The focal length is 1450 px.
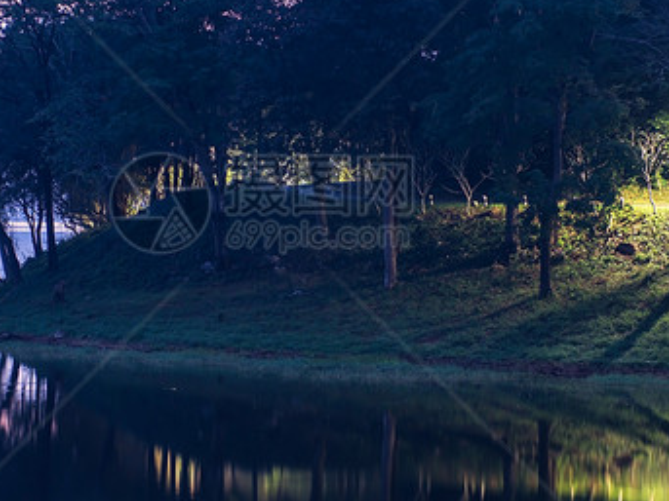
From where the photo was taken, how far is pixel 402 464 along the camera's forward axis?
25.5 metres

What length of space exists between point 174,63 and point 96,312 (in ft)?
31.2

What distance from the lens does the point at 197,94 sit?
52.1 meters

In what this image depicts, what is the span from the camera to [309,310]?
47635 mm

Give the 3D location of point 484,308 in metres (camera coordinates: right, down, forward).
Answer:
(4.63, 1.80, 45.11)

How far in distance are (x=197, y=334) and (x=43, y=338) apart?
6.49 meters

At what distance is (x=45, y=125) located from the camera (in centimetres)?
5771

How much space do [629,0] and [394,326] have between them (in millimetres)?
12181

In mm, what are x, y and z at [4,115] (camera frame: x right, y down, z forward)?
(-13425, -5481, 58233)

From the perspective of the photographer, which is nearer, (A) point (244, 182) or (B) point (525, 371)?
(B) point (525, 371)

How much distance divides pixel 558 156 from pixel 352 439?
19523mm

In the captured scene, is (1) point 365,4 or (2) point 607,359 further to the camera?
(1) point 365,4

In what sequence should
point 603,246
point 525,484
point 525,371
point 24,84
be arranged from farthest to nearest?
1. point 24,84
2. point 603,246
3. point 525,371
4. point 525,484

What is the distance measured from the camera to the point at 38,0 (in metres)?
51.2

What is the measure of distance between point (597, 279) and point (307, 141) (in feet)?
44.2

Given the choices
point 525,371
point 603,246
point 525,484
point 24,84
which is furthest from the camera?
point 24,84

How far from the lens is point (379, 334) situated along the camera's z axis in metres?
44.3

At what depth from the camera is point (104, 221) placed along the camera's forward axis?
6692 centimetres

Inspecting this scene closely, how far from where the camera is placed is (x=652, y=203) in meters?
52.0

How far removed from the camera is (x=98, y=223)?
67.4m

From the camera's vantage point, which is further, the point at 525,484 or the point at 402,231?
the point at 402,231

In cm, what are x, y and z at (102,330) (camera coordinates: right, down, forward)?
(-802, 276, 4978)

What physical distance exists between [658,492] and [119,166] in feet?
118
